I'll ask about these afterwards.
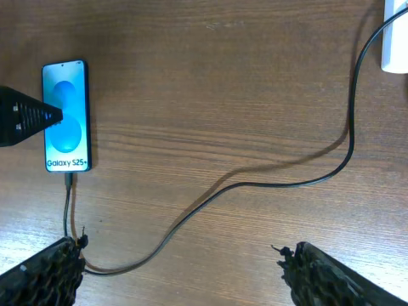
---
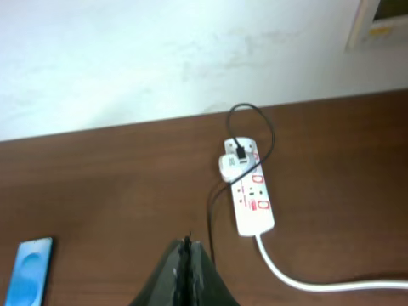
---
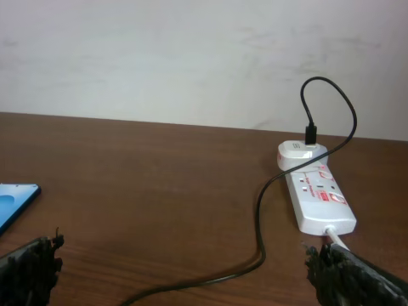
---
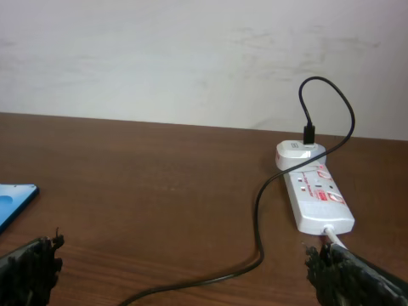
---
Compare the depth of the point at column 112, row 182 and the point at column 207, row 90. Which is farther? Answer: The point at column 207, row 90
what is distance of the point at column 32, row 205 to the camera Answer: Roughly 0.379 m
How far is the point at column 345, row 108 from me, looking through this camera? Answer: Roughly 0.588 m
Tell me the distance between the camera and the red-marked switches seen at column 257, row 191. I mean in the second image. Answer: Roughly 0.529 m
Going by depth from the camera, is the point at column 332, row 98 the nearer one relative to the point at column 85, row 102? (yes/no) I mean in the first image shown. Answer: Yes
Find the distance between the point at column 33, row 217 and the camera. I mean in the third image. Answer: Roughly 0.361 m
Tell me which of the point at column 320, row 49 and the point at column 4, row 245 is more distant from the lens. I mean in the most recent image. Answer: The point at column 320, row 49
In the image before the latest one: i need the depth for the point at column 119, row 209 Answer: Roughly 0.381 m
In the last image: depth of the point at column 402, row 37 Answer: Roughly 0.510 m
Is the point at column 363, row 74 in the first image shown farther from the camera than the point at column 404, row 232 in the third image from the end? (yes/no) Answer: No
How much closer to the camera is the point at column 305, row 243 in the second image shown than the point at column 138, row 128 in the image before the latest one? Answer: 0.136 m
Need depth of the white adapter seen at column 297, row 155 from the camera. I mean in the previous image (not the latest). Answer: Roughly 0.422 m
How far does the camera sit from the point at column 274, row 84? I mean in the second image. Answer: Roughly 0.640 m
